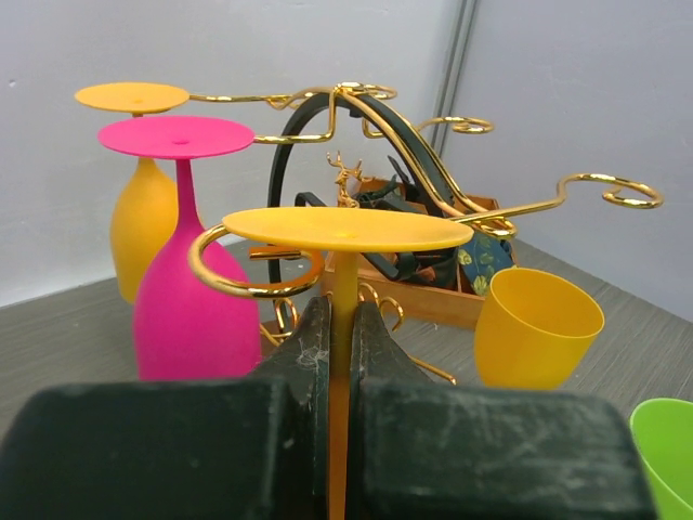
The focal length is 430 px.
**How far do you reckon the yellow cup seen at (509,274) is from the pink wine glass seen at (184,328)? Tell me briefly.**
Just about 249 mm.

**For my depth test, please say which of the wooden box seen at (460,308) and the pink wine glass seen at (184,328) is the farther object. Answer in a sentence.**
That's the wooden box.

